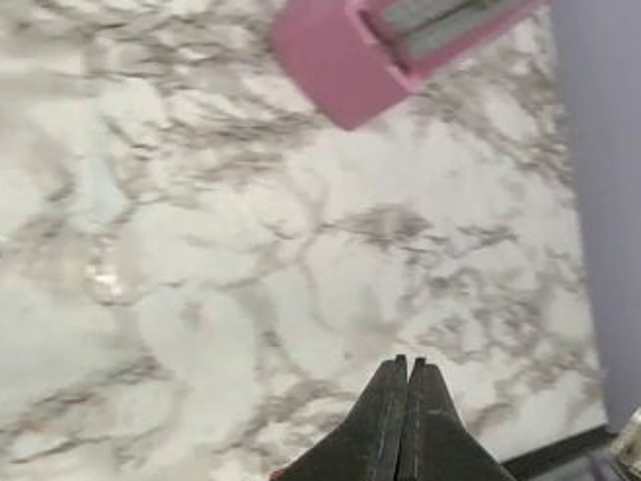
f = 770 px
Input: More than 1100 mm between the camera and the surface at (527, 429)? Yes or no?
Output: no
Input: The surface at (565, 322) is how far from the surface at (382, 448)?
Output: Looks like 730 mm.
Input: Let me know whether the surface at (45, 49) is farther from the camera than 580 mm. Yes or no?
Output: no
Input: The surface at (382, 448) or the surface at (176, 435): which one is nearer the camera?
Output: The surface at (382, 448).
Input: How far does the surface at (213, 380) sit from the surface at (470, 450)?
Output: They're about 366 mm apart.
